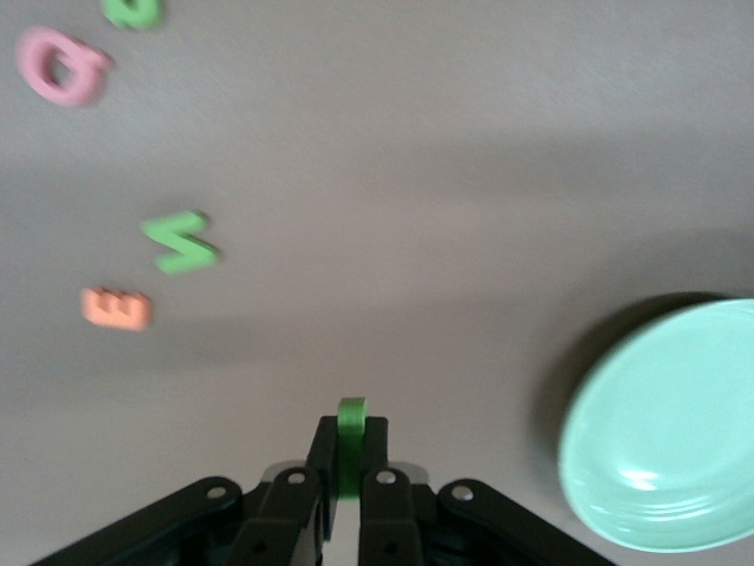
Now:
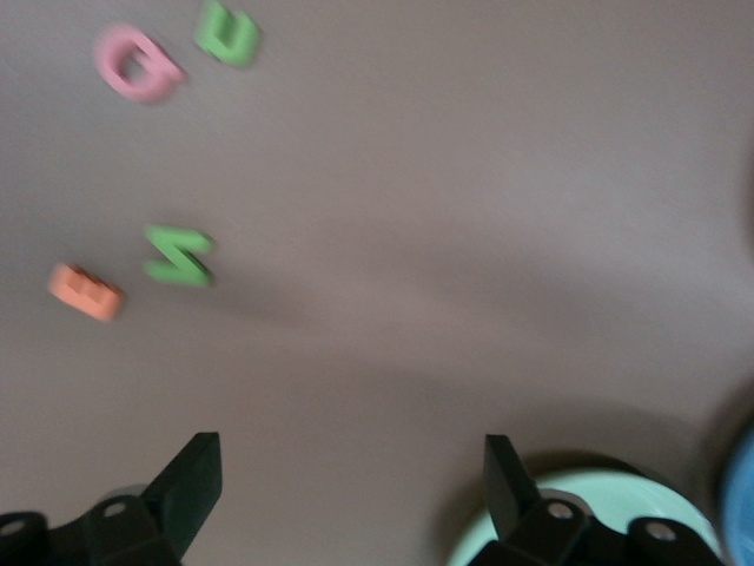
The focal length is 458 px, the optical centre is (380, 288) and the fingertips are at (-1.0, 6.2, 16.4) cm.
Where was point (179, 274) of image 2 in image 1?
[189, 260]
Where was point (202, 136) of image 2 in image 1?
[152, 114]
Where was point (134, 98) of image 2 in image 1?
[74, 101]
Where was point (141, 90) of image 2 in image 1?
[76, 90]
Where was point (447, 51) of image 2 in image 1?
out of view
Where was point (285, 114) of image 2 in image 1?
[221, 58]
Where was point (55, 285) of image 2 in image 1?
[88, 312]
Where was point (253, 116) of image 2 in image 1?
[191, 72]
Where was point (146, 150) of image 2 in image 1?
[108, 150]
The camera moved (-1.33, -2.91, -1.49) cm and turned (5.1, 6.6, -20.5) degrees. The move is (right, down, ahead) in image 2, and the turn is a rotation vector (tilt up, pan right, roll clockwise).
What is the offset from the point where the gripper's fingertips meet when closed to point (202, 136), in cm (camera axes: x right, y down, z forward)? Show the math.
Same point in image 1: (152, 114)
Lens distortion: small
With the camera's turn undone = (152, 114) rotated by (-5.1, -6.6, 20.5) degrees = (165, 72)
Shift in y = 72 - 136 = -64 px
Pixels from centre = 72 - 288 = -216 px
Depth = (focal length * move down - pixels from centre * move ahead) / shift = (458 * (-2.91) - (-216) * (-1.49)) / (-64) = (-1332.78 - 321.84) / (-64) = -1654.62 / (-64) = 25.9 cm
Right of the camera = (x - centre x) * depth / focal length = (202 - 380) * 25.9 / 458 = -10.1 cm
Down from the camera = (y - centre y) * depth / focal length = (136 - 288) * 25.9 / 458 = -8.6 cm
From the fingertips = (right, down, depth) - fingertips = (-10.1, -8.6, 25.9) - (-1.0, 6.2, 16.4) = (-9.1, -14.8, 9.5) cm
Is that point where the fingertips would close? no
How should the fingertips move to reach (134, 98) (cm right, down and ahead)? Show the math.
Same point in image 1: (74, 101)
Lens distortion: small
With the camera's turn undone = (74, 101) rotated by (-5.1, -6.6, 20.5) degrees = (92, 28)
Shift in y = 28 - 98 = -70 px
Pixels from centre = 28 - 288 = -260 px
Depth = (focal length * move down - pixels from centre * move ahead) / shift = (458 * (-2.91) - (-260) * (-1.49)) / (-70) = (-1332.78 - 387.4) / (-70) = -1720.18 / (-70) = 24.6 cm
Right of the camera ~ -13.4 cm
Down from the camera ~ -10.3 cm
From the fingertips = (right, down, depth) - fingertips = (-13.4, -10.3, 24.6) - (-1.0, 6.2, 16.4) = (-12.4, -16.5, 8.2) cm
Is that point where the fingertips would close? no
